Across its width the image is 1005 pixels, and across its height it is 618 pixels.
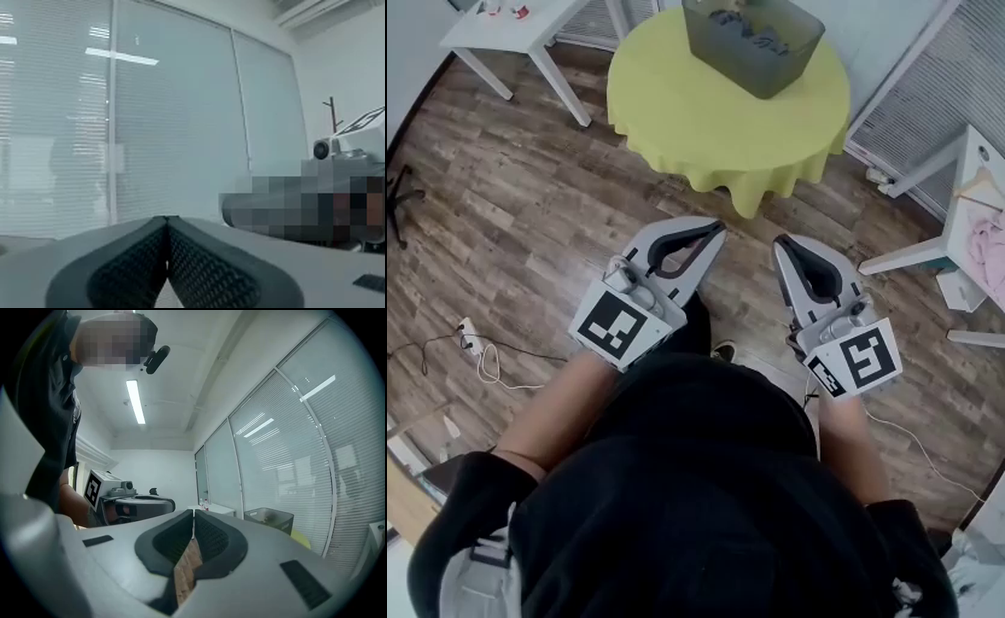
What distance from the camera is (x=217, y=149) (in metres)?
1.498

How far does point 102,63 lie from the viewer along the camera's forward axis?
105.6 cm

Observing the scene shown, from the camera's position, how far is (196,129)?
140.4cm

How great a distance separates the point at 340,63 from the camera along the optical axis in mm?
2028

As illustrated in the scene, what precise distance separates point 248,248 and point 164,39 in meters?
1.478

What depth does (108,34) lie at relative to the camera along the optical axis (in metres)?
1.071

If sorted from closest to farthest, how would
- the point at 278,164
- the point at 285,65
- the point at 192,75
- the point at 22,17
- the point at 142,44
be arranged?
the point at 22,17 < the point at 142,44 < the point at 192,75 < the point at 278,164 < the point at 285,65

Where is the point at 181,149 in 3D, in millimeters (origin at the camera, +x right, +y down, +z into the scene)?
(-69, -29, 1328)

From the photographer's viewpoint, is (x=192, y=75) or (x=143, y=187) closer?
(x=143, y=187)

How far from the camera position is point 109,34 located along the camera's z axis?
42.36 inches

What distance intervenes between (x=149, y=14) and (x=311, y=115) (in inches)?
80.51

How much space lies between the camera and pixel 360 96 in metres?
1.927

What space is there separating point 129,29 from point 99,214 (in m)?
1.120

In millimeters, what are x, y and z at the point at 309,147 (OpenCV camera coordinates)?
(1323, -37, 2278)

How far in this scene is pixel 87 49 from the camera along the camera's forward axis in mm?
1002

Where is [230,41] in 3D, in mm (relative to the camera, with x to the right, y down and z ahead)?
(353, -973, 1678)

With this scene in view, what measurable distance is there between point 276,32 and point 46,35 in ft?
7.728

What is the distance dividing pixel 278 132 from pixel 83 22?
1.824 metres

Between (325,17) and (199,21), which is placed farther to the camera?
(325,17)

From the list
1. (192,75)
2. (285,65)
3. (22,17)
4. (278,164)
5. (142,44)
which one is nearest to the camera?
(22,17)

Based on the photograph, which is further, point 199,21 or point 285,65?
point 285,65

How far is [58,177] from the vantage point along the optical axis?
92.4 cm

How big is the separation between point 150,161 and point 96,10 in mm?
1001
